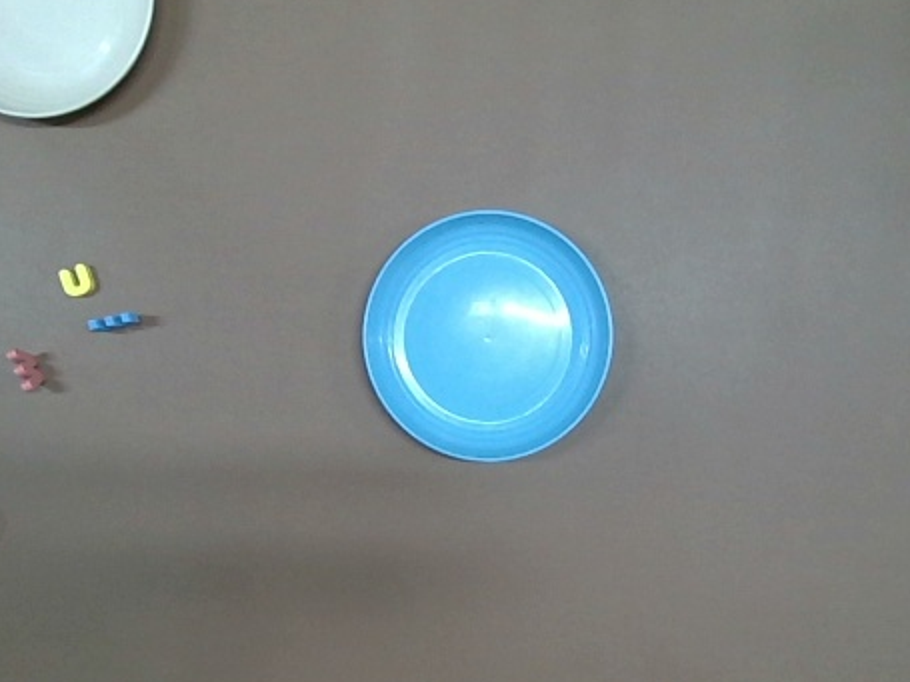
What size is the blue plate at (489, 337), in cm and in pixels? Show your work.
Real size ≈ 19.6 cm
Edges: (400, 424), (575, 248)
Size in pixels = √((575 - 400)² + (424 - 248)²) = 248 px
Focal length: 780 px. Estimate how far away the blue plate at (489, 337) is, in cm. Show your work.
Depth = focal length × real size / size in pixels = 780 × 19.6 / 248 = 61.6 cm
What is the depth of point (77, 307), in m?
0.641
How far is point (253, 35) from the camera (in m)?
0.618
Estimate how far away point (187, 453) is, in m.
0.649
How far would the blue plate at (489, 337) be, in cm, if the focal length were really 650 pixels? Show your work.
Depth = focal length × real size / size in pixels = 650 × 19.6 / 248 = 51.4 cm
